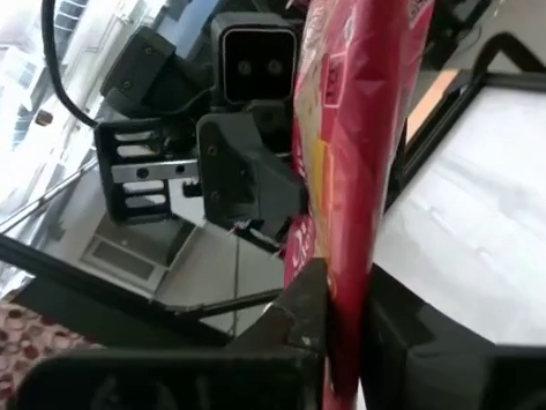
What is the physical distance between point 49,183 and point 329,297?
202.54 inches

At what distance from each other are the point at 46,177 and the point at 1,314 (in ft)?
8.133

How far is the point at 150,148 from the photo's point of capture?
0.218 m

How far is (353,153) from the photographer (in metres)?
0.074

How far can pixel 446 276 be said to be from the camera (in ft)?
1.674

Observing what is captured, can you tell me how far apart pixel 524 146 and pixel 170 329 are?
721 mm

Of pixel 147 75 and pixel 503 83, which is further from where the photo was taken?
pixel 503 83

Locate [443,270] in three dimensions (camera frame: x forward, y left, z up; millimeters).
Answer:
(518, -245, -94)

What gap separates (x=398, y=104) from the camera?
7.2 centimetres

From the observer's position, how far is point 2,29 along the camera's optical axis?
327.2 centimetres

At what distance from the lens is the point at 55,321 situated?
8.612ft

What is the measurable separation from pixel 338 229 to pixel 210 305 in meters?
0.763

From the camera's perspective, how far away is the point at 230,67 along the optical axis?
0.224 m

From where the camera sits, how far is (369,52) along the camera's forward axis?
0.222 feet

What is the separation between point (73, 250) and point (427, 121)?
4.971m

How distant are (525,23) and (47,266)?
2.579 metres

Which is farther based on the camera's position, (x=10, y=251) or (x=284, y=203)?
(x=10, y=251)

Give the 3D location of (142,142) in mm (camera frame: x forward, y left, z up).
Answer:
(216, 74, 35)

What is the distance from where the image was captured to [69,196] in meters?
4.703

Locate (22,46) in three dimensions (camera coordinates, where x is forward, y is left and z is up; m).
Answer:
(3.521, 2.282, 1.445)

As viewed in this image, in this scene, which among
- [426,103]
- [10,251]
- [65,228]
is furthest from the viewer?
[65,228]

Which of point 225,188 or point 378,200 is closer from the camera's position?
point 378,200

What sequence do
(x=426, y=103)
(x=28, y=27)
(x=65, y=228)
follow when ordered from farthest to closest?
(x=65, y=228) > (x=28, y=27) > (x=426, y=103)
